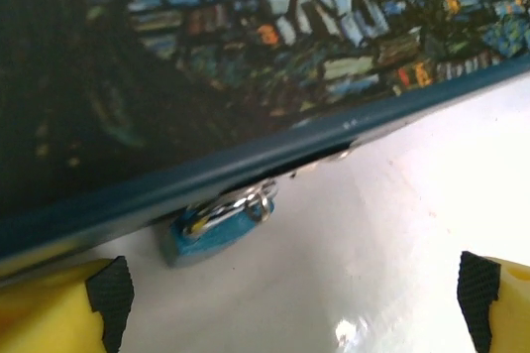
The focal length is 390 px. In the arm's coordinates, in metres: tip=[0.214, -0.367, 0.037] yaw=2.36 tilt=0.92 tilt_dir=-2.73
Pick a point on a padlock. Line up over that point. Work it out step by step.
Padlock: at (217, 227)
Going straight down, the gripper lands at: (259, 279)
Offset right in the picture ≈ -0.016 m
Offset up in the picture ≈ 0.012 m
Picture right, in the arm's axes = (cos(yaw), sin(yaw)) = (cos(2.36), sin(2.36)) = (-0.710, 0.704)
Picture up, in the arm's axes = (-sin(yaw), cos(yaw)) = (-0.704, -0.710)
Move = offset right × picture right + offset up × picture up = -0.016 × (-0.710, 0.704) + 0.012 × (-0.704, -0.710) = (0.003, -0.020) m
New position = tip + move = (0.214, -0.367) + (0.003, -0.020) = (0.217, -0.387) m
Length of the move = √(0.003² + (-0.020)²) = 0.02022 m
Lined up before moving (within 0.02 m)? 0.02022 ≥ 0.02, so no
